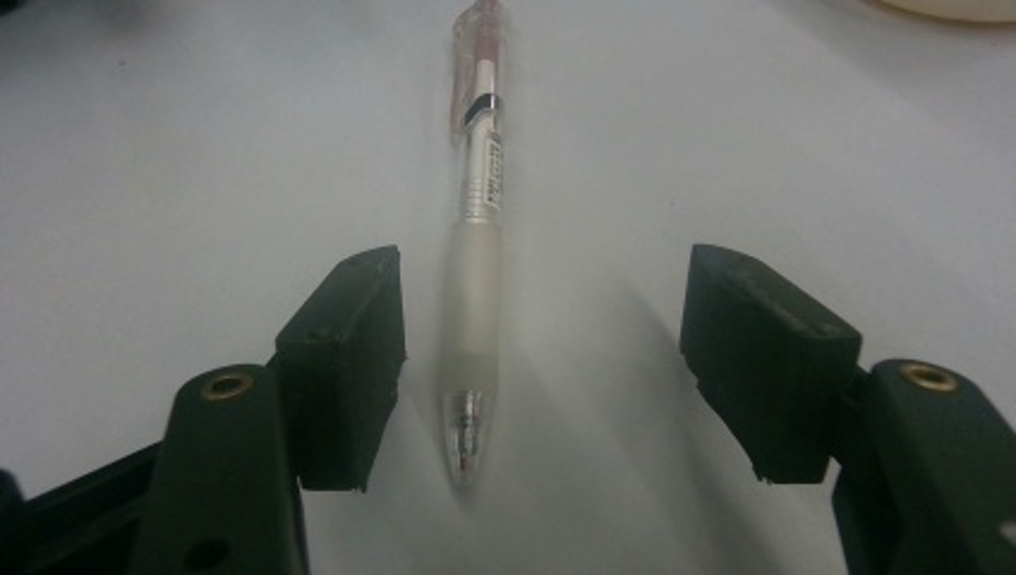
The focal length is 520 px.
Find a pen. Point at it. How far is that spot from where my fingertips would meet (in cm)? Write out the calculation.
Where the fingertips would meet: at (548, 317), depth ≈ 11.2 cm
Pen: at (468, 358), depth ≈ 10.2 cm
Ahead = object depth − fingertip depth = 10.2 − 11.2 = -1.0 cm
Right of the fingertips ≈ -1.6 cm
Down from the fingertips ≈ 0.7 cm
Straight-line distance = √(ahead² + right² + down²) = √((-1.0)² + (-1.6)² + 0.7²) = 2.0 cm
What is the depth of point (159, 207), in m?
0.136
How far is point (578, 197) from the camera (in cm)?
13.3
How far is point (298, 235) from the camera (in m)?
0.130
